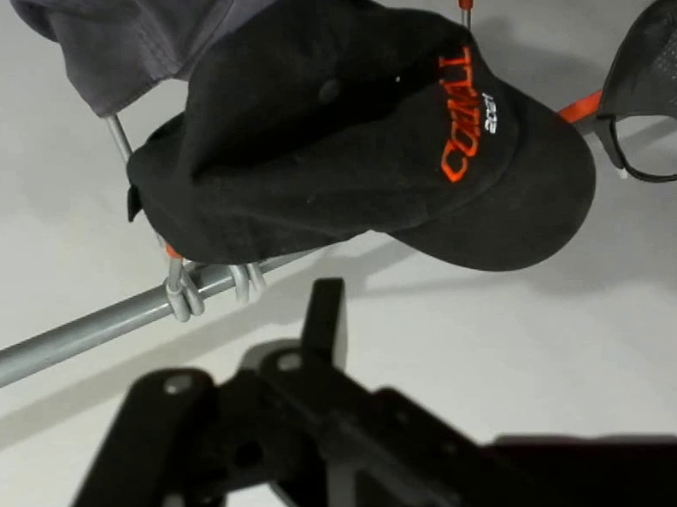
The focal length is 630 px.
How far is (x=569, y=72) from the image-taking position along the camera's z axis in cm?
111.9

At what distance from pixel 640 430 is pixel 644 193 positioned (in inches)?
16.22

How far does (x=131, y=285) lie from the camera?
0.739 meters

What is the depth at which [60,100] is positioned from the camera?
33.72 inches

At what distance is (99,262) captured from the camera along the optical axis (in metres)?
0.747

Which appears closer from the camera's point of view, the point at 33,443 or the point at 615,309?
the point at 33,443

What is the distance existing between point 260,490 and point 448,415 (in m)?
0.226

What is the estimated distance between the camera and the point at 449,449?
0.085m

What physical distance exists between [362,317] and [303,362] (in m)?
0.661

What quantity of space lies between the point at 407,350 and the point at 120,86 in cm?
45.7

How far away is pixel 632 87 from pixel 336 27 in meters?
0.258

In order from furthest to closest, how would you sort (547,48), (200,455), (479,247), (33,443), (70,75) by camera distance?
(547,48)
(33,443)
(70,75)
(479,247)
(200,455)

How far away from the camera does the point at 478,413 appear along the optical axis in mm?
737

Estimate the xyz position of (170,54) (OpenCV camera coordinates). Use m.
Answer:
(-0.111, -0.133, 0.431)

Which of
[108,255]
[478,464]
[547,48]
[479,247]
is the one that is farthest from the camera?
[547,48]

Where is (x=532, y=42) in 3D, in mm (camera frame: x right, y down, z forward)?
(364, -398, 1144)

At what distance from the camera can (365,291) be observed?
79.5cm

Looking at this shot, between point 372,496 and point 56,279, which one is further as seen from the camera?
point 56,279

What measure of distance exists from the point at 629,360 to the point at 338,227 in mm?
663

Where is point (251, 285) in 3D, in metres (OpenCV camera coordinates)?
(-0.081, 0.031, 0.612)

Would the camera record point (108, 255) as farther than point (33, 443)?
Yes

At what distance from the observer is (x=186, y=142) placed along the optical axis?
0.925 ft

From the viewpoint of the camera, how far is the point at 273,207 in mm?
290
